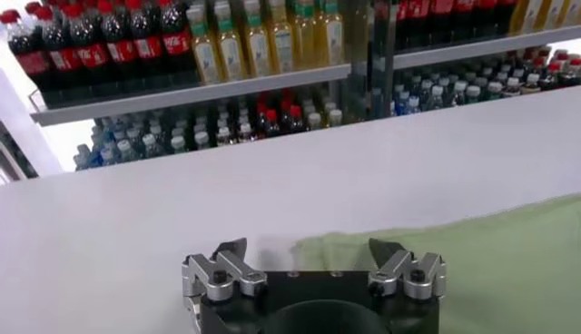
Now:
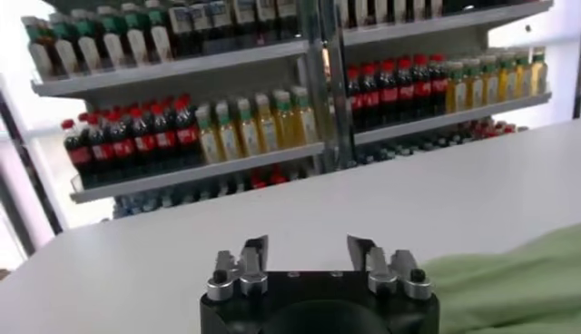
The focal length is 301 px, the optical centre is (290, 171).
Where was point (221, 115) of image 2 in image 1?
[222, 19]
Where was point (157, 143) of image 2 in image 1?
[137, 53]
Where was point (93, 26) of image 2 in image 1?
out of view
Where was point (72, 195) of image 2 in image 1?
[33, 116]
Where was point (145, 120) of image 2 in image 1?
[119, 18]
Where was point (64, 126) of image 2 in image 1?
[4, 20]
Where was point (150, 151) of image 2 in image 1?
[128, 62]
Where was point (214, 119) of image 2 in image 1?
[212, 23]
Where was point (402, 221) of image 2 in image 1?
[554, 231]
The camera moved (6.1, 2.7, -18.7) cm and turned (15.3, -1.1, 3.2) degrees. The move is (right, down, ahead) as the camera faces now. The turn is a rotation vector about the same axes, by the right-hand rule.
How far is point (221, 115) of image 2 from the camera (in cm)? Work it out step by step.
Same point in image 1: (222, 19)
Lens distortion: small
With the camera's turn undone = (222, 19) rotated by (-15.3, 1.1, -3.2) degrees = (228, 114)
Parallax in x = 228 - 221 = 7 px, too small to triangulate
Estimated depth ≈ 105.0 cm
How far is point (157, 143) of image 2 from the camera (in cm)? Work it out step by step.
Same point in image 1: (137, 53)
Lens distortion: small
With the camera's turn undone = (137, 53) rotated by (-15.3, 1.1, -3.2) degrees = (149, 147)
Parallax in x = 149 - 157 = -8 px, too small to triangulate
Estimated depth ≈ 103.4 cm
